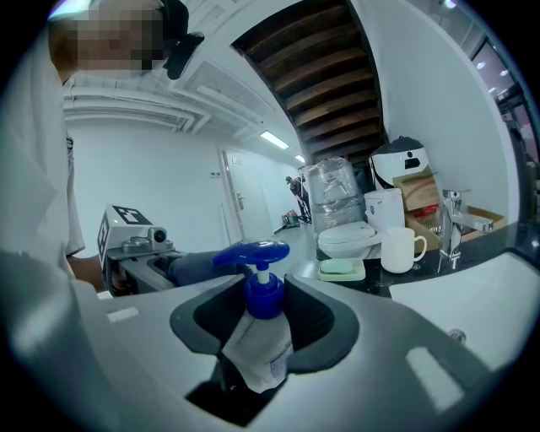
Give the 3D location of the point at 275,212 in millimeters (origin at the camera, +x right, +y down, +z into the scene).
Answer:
(199, -19, 3235)

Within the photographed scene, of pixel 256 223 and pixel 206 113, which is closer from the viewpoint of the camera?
pixel 206 113

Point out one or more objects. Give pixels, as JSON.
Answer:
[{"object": "soap dispenser", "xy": [253, 345]}]

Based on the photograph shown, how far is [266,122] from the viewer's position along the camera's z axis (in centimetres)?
229.0

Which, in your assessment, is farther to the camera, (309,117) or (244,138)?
(244,138)

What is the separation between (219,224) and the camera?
6.300 feet

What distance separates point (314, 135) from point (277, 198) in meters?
1.953

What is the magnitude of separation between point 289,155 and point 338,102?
323.8 centimetres

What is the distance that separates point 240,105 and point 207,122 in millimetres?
739

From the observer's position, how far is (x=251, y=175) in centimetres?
267.4

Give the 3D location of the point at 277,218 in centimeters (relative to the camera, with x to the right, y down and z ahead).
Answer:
(24.3, 15.4, 324.5)

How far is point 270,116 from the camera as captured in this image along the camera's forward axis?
2.092 metres

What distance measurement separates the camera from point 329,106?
125.7cm

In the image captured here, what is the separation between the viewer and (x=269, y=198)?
3.119 metres

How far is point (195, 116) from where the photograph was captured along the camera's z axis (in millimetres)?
1492

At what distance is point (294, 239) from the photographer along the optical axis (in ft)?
7.691

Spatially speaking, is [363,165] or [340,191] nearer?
[340,191]

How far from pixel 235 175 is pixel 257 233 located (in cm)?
122.3
